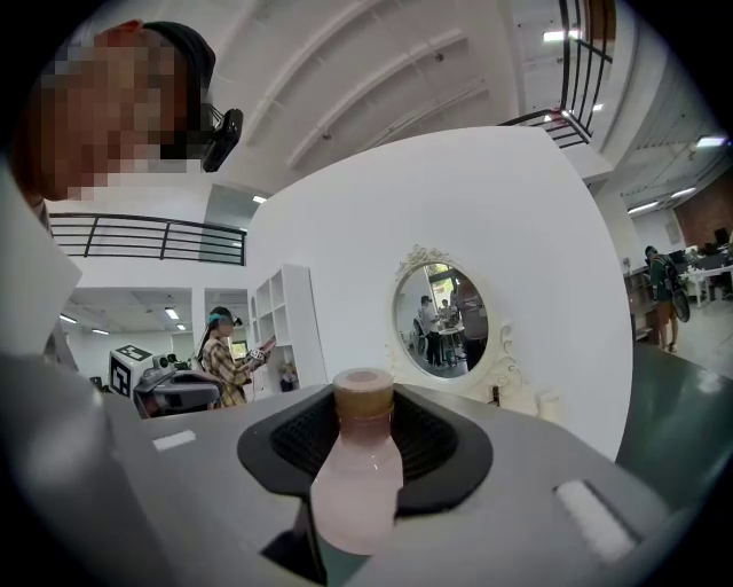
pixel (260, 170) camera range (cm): 359.0
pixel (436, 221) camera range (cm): 83.7
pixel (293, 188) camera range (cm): 189.7
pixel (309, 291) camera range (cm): 151.0
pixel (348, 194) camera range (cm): 126.2
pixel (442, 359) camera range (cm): 81.3
